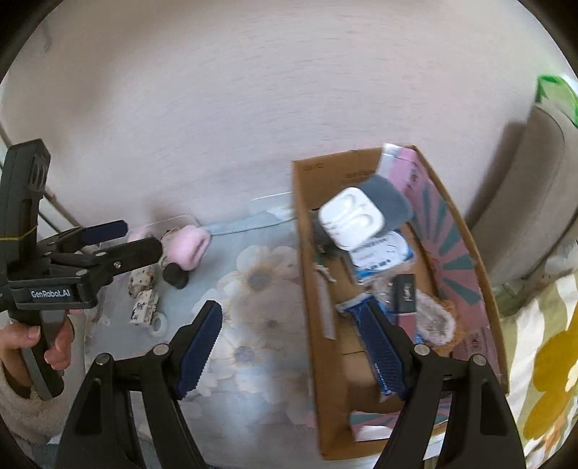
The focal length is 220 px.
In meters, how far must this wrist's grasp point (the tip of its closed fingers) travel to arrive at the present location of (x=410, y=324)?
0.132

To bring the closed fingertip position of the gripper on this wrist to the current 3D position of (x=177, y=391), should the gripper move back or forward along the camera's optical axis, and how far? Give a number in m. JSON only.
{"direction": "back", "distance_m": 0.073}

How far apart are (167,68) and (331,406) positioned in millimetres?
360

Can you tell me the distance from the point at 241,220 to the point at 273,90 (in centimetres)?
21.1

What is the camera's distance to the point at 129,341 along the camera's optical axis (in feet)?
0.891

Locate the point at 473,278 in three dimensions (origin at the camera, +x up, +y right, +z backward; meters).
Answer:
(-0.034, 0.171, -0.152)

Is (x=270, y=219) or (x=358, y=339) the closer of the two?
(x=358, y=339)

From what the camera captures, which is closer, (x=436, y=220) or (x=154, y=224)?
(x=436, y=220)

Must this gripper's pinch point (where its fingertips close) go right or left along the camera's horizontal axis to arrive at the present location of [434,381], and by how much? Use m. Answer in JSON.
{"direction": "right", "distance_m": 0.048}

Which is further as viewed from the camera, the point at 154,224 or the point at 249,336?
the point at 154,224

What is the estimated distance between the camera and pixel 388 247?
243 millimetres

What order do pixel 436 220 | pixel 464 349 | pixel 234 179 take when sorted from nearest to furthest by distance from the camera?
pixel 464 349 < pixel 436 220 < pixel 234 179

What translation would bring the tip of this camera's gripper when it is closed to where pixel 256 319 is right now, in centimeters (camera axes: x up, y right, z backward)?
(-6.3, -4.3, -14.1)

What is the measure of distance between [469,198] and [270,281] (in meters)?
0.403

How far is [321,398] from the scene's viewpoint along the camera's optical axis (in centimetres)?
12.7

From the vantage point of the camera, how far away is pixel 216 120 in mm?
224

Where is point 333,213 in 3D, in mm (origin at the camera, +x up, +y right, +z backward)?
(31, 49, -238)

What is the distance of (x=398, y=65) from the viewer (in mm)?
168

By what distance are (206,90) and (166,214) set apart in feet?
0.726

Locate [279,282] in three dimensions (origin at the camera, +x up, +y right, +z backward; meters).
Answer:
(-0.055, -0.013, -0.294)

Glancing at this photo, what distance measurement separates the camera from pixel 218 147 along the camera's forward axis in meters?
0.253

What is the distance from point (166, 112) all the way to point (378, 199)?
0.884 ft

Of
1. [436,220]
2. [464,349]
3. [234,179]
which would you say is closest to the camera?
[464,349]

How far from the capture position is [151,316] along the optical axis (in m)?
0.288

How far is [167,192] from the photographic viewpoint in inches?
11.77

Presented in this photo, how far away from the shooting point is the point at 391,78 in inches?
7.21

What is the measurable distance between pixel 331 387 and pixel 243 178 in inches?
10.77
